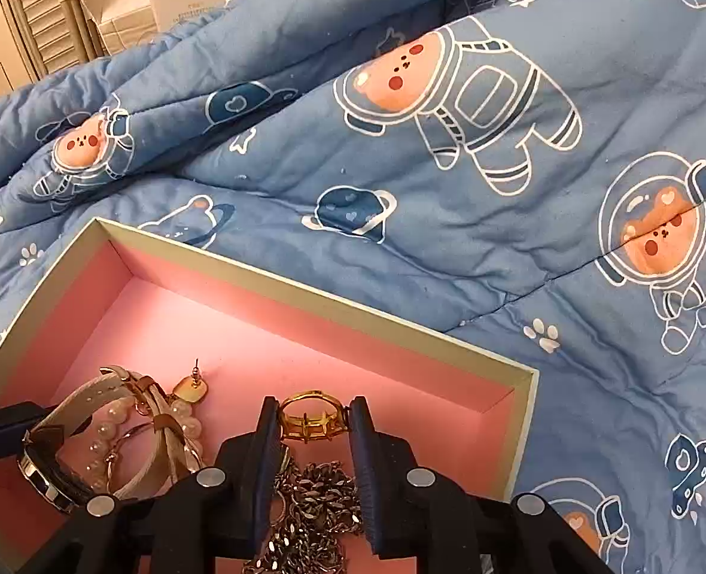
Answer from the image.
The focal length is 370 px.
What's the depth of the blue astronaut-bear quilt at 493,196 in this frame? 15.5 centimeters
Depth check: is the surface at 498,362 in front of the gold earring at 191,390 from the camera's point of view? yep
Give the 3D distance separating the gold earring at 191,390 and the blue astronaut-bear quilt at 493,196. 16.0 centimeters
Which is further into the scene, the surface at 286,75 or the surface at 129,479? the surface at 286,75
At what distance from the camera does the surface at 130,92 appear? 17.1 centimeters
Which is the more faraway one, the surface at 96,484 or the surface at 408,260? the surface at 408,260
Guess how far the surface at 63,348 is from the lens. 14.0 centimeters
